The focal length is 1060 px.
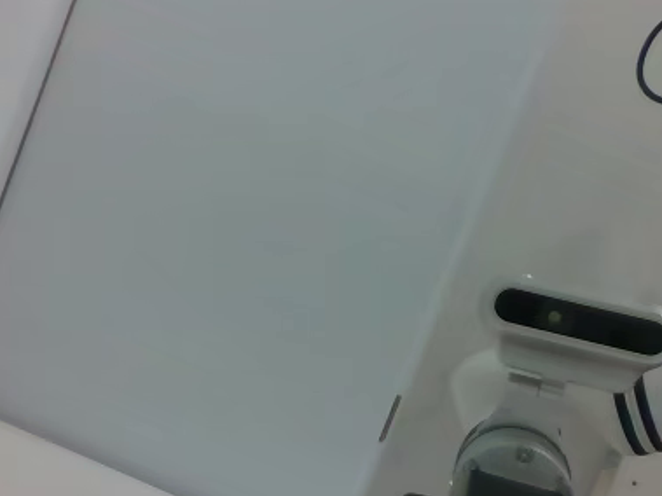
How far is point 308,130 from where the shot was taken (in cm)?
90.6

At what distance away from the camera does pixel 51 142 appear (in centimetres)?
92.5

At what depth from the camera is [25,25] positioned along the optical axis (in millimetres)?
863

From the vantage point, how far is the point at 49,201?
3.030 ft

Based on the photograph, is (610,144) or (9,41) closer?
(9,41)

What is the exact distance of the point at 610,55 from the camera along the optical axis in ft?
6.73

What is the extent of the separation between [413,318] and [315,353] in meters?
0.09

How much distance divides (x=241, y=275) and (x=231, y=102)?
0.15 m

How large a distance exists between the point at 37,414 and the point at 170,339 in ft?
0.44

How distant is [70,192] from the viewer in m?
0.92

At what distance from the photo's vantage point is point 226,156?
910 millimetres

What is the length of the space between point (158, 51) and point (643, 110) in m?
1.35

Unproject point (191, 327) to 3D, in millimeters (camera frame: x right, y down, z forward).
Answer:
(-120, 68, 907)

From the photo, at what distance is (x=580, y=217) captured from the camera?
6.743 feet

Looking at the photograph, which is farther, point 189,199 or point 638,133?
point 638,133

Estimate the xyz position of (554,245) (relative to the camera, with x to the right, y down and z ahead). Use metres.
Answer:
(0.429, -0.004, 2.057)

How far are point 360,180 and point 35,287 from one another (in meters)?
0.30

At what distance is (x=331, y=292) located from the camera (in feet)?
2.96

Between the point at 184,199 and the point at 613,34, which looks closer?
the point at 184,199

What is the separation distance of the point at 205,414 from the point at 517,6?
432 millimetres

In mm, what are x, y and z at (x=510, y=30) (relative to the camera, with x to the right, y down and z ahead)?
(149, -180, 901)
